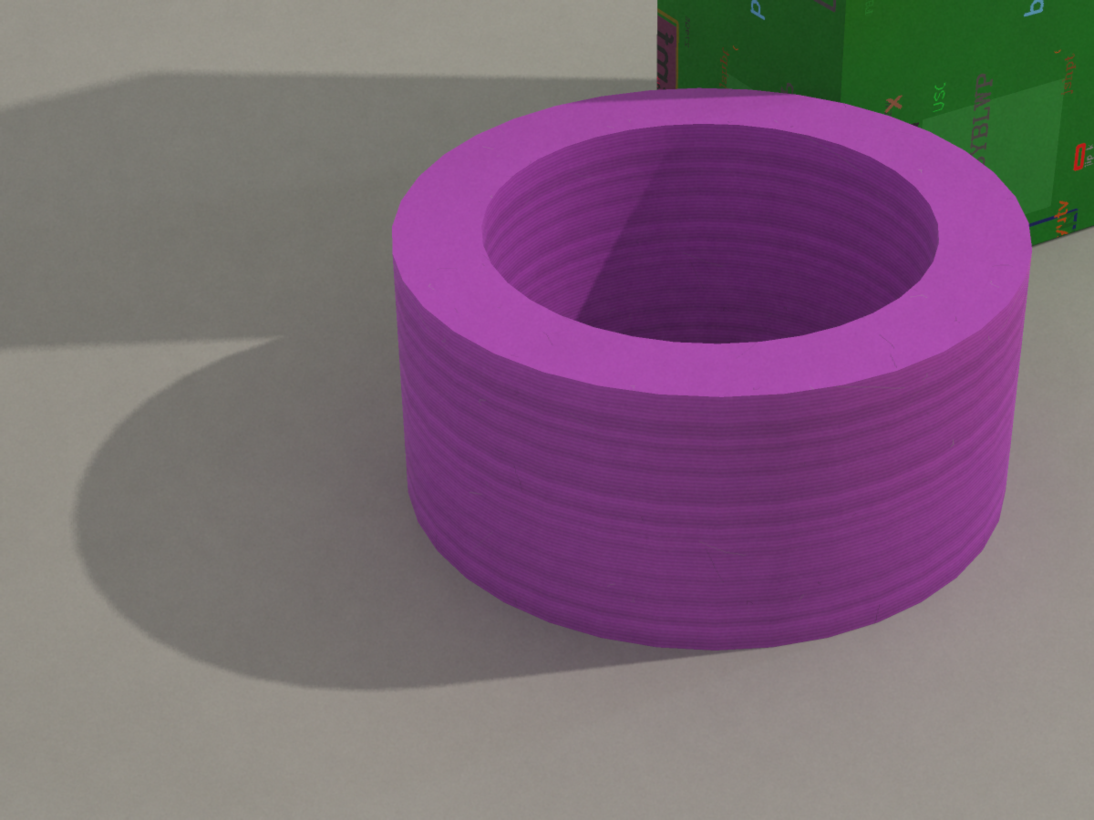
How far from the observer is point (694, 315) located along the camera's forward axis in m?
0.435

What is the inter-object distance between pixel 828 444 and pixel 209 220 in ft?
0.618

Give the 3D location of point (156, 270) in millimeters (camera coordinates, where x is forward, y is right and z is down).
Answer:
(470, -80, -29)

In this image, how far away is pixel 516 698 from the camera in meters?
0.355

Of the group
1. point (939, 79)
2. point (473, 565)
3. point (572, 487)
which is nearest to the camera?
point (572, 487)

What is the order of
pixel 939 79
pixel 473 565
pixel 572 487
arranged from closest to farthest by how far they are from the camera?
pixel 572 487 → pixel 473 565 → pixel 939 79

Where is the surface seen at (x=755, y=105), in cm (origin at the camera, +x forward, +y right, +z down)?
(41.9, 3.8, -5.6)

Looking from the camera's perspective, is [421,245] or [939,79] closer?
[421,245]

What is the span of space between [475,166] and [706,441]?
84 millimetres

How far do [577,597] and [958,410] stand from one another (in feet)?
0.219

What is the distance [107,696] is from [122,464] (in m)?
0.065

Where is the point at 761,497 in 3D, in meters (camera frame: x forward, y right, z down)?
(0.348, 0.033, 0.013)

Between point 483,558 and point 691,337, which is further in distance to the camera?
point 691,337

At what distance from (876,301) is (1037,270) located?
6.4cm

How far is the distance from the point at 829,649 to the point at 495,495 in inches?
2.30

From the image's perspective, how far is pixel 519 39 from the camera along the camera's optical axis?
22.15 inches

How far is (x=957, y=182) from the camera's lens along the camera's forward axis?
0.392 metres

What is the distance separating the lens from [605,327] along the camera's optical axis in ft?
1.418

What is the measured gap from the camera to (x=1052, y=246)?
47.1cm

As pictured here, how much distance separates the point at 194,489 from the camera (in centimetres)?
40.4

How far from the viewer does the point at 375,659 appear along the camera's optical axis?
364mm

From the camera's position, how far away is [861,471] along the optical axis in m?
0.350

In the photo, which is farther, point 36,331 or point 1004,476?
point 36,331
